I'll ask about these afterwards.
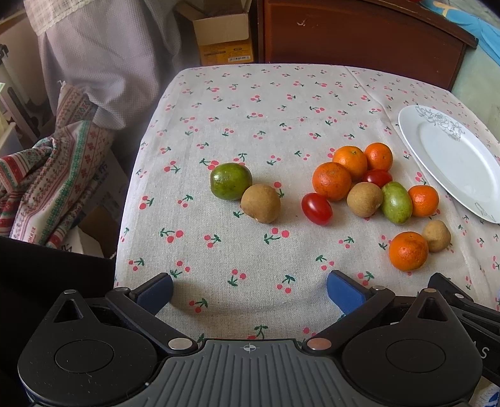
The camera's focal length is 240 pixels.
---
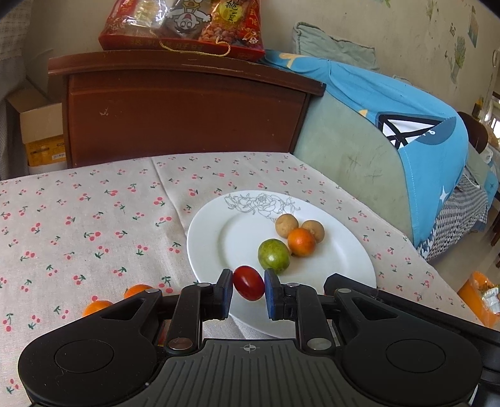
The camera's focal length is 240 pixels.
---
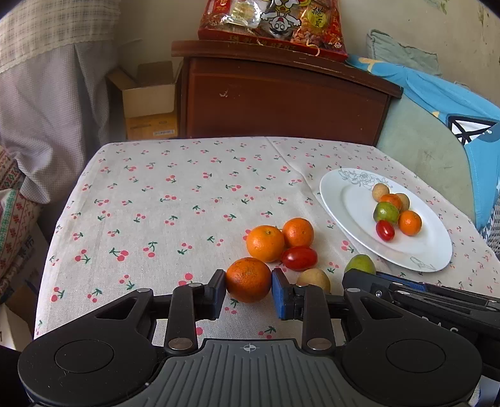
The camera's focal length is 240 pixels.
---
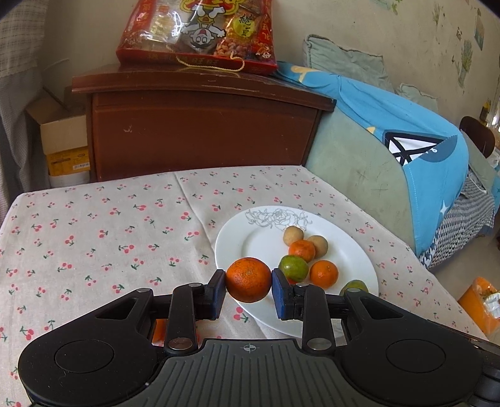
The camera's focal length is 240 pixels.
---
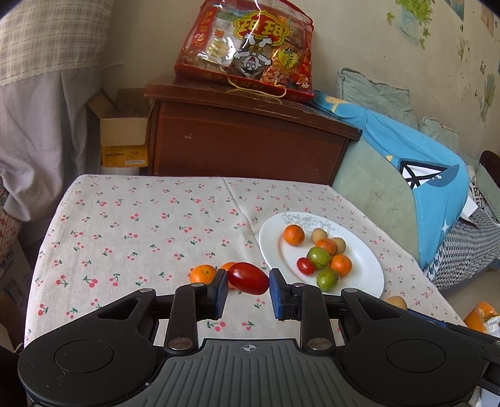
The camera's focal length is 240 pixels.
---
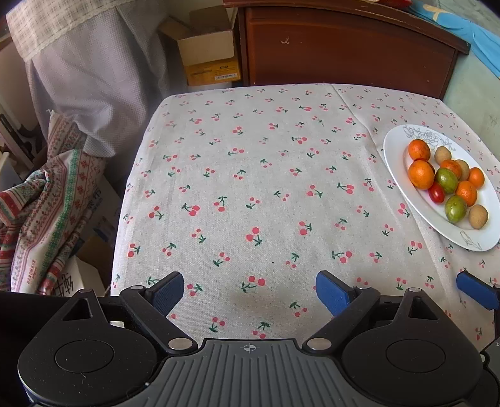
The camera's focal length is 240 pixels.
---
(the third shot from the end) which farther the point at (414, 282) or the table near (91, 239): the point at (414, 282)
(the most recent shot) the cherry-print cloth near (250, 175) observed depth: 24.0 cm
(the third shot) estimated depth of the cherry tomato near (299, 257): 18.3 cm
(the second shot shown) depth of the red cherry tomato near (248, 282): 13.5 cm
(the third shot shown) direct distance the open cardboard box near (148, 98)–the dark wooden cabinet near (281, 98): 28.7 cm
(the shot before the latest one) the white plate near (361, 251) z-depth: 35.6 cm
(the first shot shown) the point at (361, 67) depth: 36.2 cm
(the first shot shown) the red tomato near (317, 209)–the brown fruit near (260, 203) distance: 4.1 cm
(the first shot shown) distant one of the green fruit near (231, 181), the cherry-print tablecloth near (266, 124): the cherry-print tablecloth
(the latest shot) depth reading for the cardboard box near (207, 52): 43.7 cm
